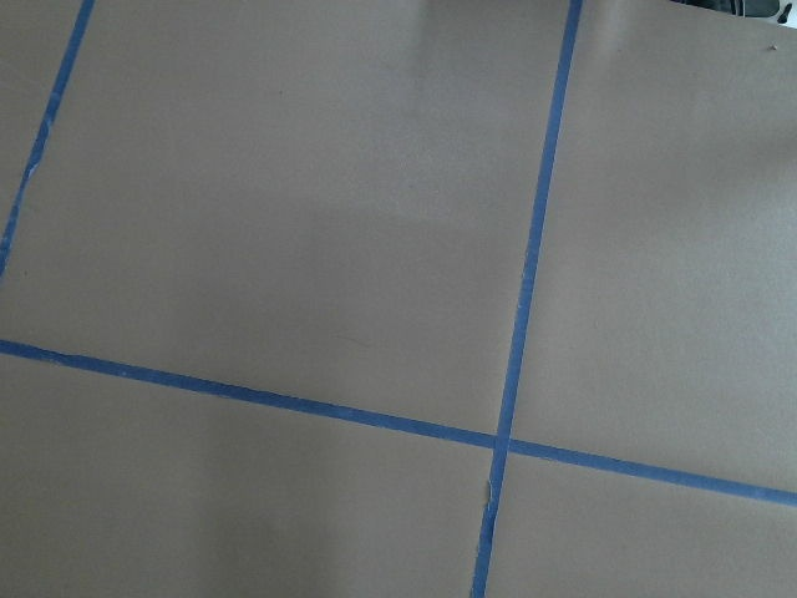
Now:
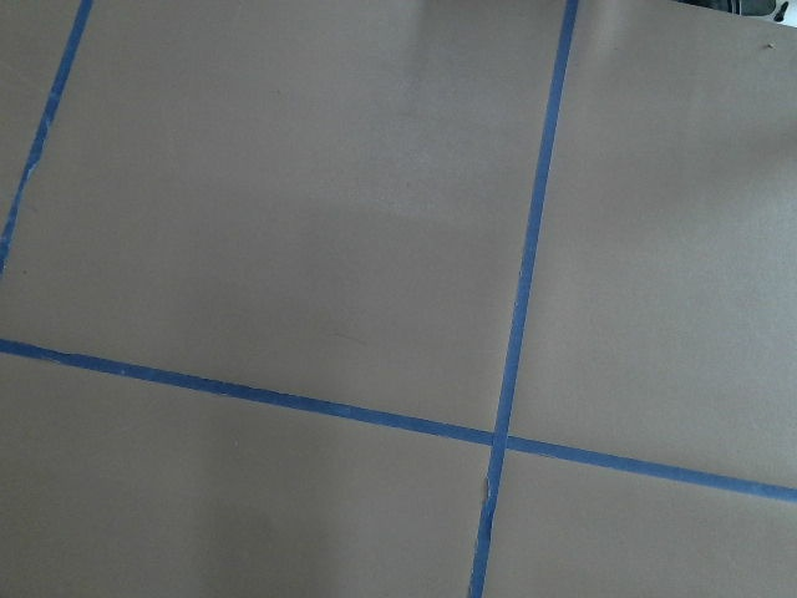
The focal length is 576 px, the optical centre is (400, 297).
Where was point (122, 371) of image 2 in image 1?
[123, 373]
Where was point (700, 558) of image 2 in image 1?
[702, 562]
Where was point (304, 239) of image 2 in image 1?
[306, 241]
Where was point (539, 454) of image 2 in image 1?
[541, 457]
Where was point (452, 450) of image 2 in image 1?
[454, 453]
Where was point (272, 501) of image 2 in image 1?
[273, 503]
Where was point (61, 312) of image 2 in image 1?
[62, 313]
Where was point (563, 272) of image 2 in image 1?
[566, 274]
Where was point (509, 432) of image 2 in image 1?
[512, 435]
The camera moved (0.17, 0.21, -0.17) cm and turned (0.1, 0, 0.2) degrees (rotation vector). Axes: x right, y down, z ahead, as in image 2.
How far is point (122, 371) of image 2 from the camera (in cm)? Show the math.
In image 1: (123, 373)
Lens distortion: small
Corrected for the turn = (123, 373) rotated by (-0.1, 0, -0.2) degrees = (123, 375)
Disparity in y = 375 - 371 = 4 px, too small to triangulate
Depth by eye ~ 43.1 cm
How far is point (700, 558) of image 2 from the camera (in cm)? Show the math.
In image 1: (702, 562)
Lens distortion: small
Corrected for the turn = (702, 562) rotated by (-0.1, 0, -0.2) degrees = (703, 562)
Disparity in y = 562 - 558 = 4 px, too small to triangulate
Depth by eye ~ 43.1 cm
